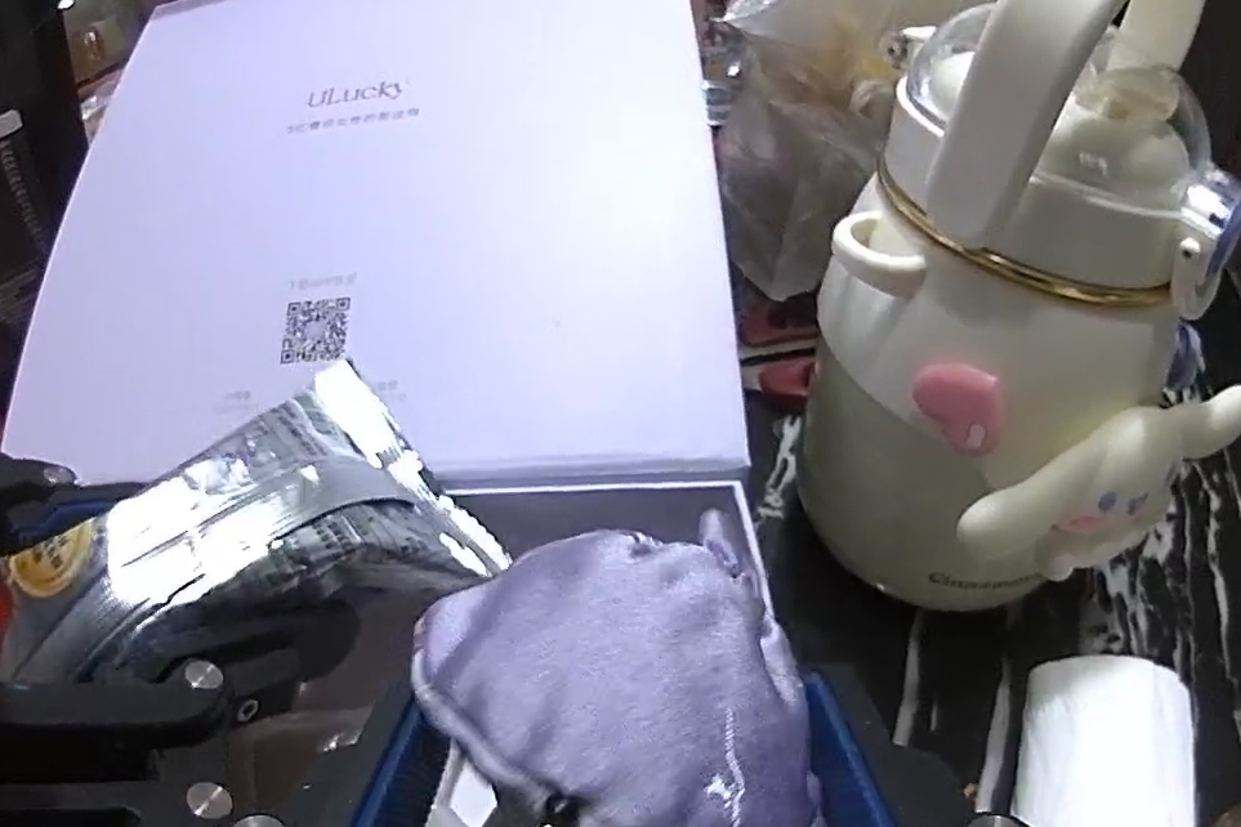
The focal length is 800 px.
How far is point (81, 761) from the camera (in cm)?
9.1
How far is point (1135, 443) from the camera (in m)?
0.151
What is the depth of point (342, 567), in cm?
14.0
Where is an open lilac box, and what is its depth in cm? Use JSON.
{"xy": [385, 205], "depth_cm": 21.5}
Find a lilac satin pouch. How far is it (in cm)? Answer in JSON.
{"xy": [629, 696], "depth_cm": 9.7}
